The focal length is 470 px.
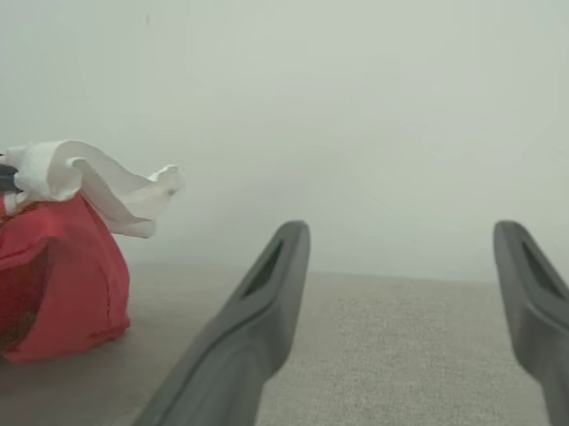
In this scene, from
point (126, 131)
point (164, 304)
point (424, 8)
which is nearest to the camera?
point (164, 304)

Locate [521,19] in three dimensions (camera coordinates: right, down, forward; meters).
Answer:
(0.251, -0.211, 0.454)

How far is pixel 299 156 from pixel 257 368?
0.528m

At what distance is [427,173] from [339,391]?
32.7 centimetres

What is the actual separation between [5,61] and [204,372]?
2.472 ft

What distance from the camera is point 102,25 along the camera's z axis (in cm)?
63.4

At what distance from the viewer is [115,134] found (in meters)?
0.683

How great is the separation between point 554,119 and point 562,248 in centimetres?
16.4

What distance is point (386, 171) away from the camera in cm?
56.6

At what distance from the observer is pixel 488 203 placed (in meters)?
0.533

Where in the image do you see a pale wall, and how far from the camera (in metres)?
(458, 61), 0.492 metres

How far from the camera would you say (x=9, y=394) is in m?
0.349

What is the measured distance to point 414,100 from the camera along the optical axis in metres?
0.524

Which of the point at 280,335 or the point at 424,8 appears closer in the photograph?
the point at 280,335

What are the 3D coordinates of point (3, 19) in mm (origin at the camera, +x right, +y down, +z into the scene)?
(-356, -251, 683)

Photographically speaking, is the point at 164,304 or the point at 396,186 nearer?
the point at 164,304

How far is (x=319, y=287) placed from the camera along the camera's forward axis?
1.450ft

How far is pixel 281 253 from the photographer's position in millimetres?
101
